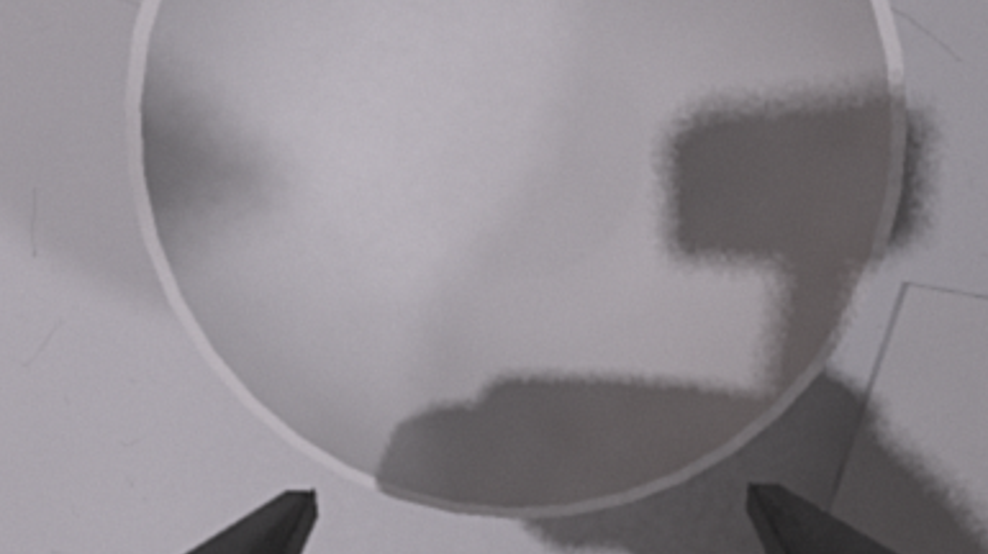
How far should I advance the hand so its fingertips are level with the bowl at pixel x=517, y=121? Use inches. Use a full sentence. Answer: Along the tool axis, the bowl at pixel x=517, y=121 sits beyond the tool tip by 3.2 in.
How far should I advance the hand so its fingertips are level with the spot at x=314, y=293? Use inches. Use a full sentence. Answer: Along the tool axis, the spot at x=314, y=293 sits beyond the tool tip by 2.5 in.
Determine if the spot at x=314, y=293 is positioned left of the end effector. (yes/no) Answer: yes
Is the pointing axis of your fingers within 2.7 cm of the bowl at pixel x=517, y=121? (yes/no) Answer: no
